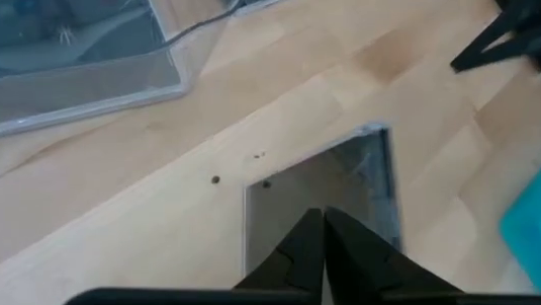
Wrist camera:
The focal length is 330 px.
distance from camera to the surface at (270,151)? 28.7 cm.
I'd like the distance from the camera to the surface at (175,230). 24.0 cm.
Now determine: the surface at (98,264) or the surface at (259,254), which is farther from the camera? The surface at (259,254).
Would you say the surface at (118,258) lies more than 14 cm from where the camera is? Yes.
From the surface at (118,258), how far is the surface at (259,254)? 10.1 cm.
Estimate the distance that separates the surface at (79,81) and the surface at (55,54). 2.7 cm.
